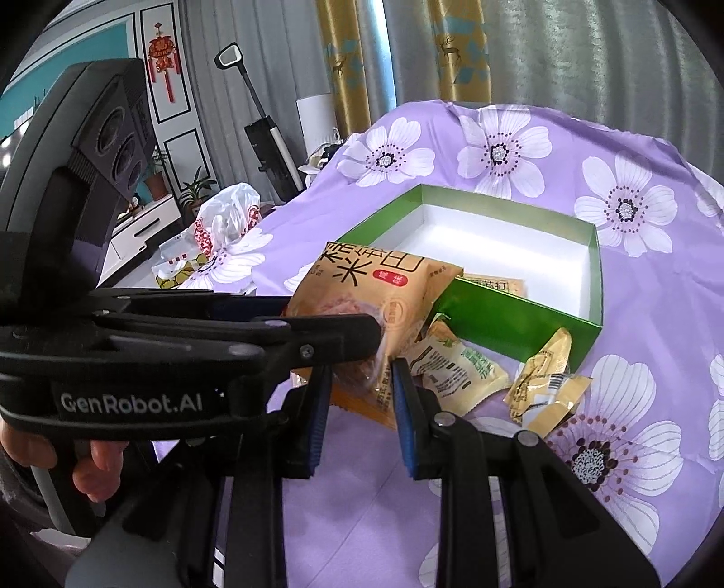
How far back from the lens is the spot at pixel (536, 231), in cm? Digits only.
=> 32.5
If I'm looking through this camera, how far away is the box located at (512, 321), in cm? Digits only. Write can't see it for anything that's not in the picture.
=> 20.7
